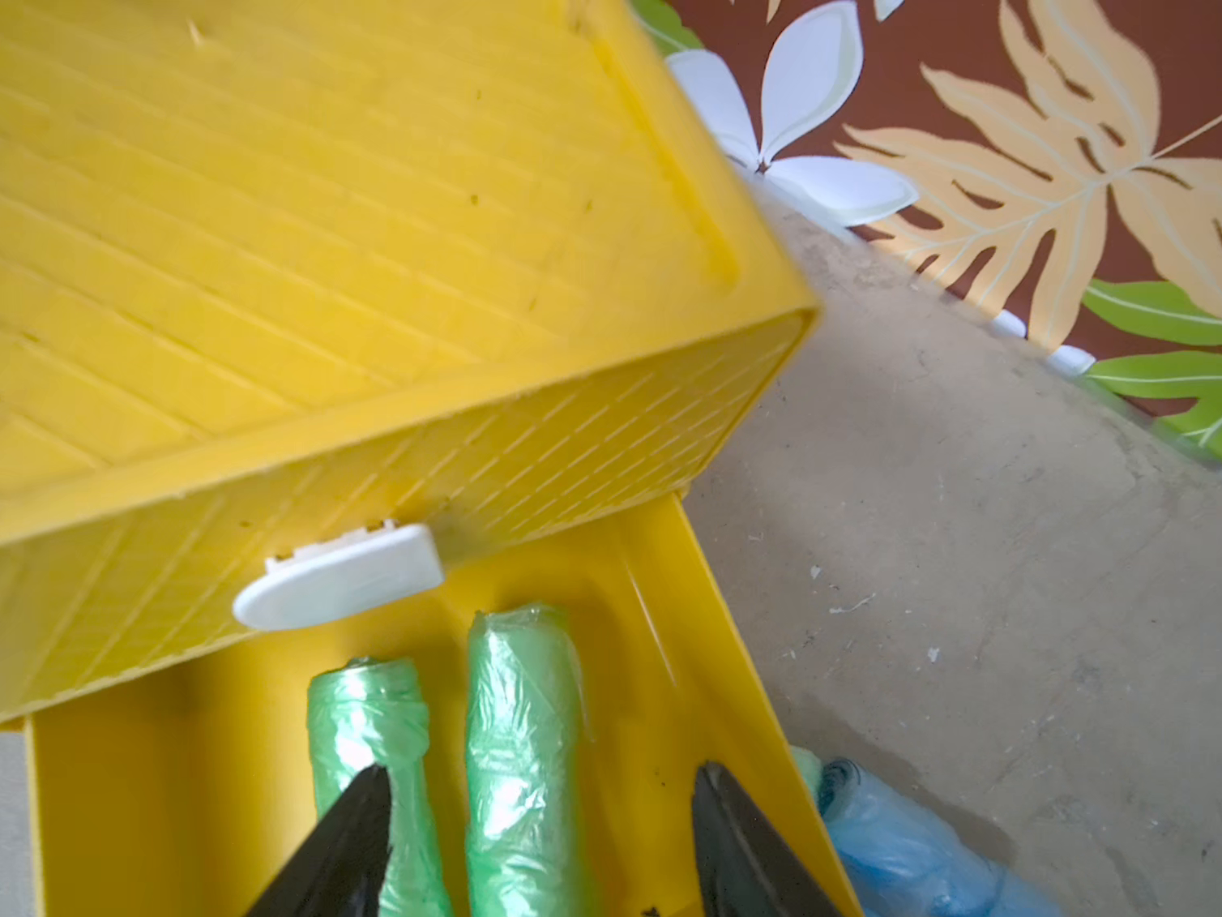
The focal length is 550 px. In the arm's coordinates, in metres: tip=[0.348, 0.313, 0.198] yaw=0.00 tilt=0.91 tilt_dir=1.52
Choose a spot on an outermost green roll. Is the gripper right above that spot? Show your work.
Outermost green roll: at (523, 704)
Going straight down, the gripper lands at: (523, 783)
Offset right in the picture ~ -0.001 m
Offset up in the picture ~ 0.021 m
Picture right, in the arm's axes = (cos(yaw), sin(yaw)) = (cos(0.00), sin(0.00)) = (1.000, 0.000)
Picture up, in the arm's axes = (-sin(yaw), cos(yaw)) = (0.000, 1.000)
Move = offset right * picture right + offset up * picture up = -0.001 * (1.000, 0.000) + 0.021 * (0.000, 1.000) = (-0.001, 0.021) m
Goal = tip + move = (0.348, 0.313) + (-0.001, 0.021) = (0.347, 0.334) m
Distance to move = sqrt((-0.001)**2 + 0.021**2) = 0.021 m
Lined up (within 0.02 m)? 0.021 >= 0.02, so no
